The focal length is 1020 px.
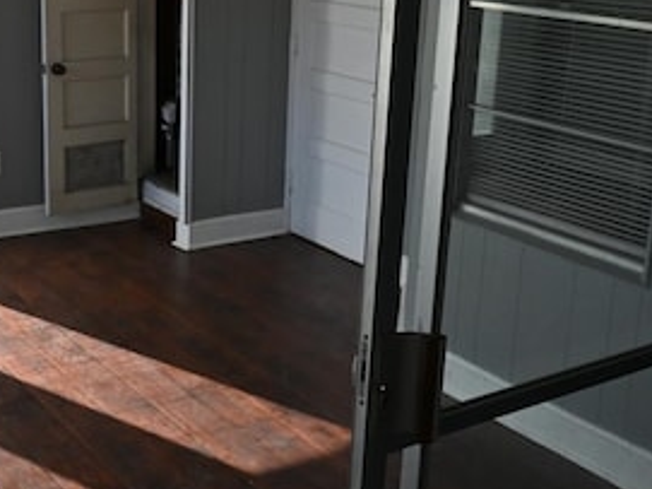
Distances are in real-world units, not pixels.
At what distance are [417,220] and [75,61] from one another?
4244mm

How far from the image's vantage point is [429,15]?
4.28 ft

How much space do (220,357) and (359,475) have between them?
8.75ft

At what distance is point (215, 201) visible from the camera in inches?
212

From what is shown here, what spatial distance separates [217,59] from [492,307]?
3902mm

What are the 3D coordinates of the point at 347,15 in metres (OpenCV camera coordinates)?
(0.11, -1.13, 5.01)

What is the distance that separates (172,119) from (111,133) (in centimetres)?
65

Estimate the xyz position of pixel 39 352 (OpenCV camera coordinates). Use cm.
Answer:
(-112, 42, 398)

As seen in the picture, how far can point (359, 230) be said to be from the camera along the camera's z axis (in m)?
5.25

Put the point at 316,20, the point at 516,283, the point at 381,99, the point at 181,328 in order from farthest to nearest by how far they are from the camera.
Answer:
the point at 316,20
the point at 181,328
the point at 516,283
the point at 381,99

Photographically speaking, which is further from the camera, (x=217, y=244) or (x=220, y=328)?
(x=217, y=244)

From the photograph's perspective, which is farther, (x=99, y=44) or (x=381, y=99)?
(x=99, y=44)

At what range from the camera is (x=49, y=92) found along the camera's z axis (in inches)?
205

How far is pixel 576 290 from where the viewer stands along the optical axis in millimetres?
1616

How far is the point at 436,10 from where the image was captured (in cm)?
131

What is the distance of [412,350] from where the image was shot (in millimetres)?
1411

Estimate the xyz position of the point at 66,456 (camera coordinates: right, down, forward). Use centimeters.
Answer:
(-82, 67, 325)

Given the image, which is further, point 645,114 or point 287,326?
point 287,326

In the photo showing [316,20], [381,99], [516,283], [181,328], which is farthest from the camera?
[316,20]

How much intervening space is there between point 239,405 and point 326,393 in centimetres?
34

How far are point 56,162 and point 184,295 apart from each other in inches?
48.0

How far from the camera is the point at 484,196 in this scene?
147 cm

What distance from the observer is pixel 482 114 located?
142cm
